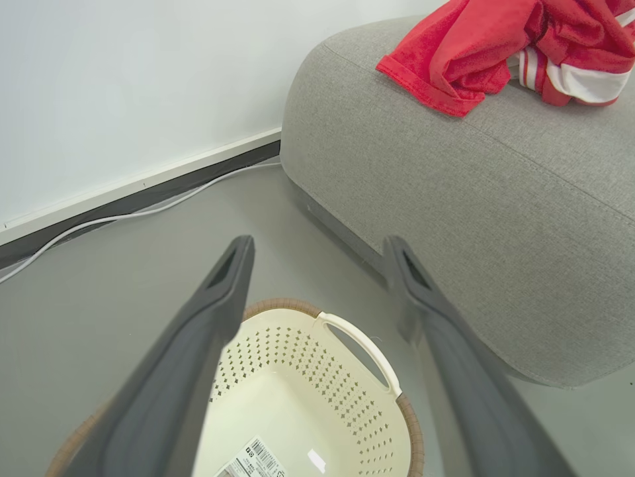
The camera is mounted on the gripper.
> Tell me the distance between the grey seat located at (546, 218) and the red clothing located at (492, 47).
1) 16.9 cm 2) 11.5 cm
1
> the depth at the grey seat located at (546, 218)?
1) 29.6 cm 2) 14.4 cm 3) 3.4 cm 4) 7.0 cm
1
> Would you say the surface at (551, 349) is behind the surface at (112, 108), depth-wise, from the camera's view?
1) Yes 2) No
2
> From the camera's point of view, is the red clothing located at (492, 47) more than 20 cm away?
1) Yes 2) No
1
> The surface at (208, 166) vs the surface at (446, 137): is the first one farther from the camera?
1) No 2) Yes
2
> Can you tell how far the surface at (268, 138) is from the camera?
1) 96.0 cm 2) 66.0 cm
2
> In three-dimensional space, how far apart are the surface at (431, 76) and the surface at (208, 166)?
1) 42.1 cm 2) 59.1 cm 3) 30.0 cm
1
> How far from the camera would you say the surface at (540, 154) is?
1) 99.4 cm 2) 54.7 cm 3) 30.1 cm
3
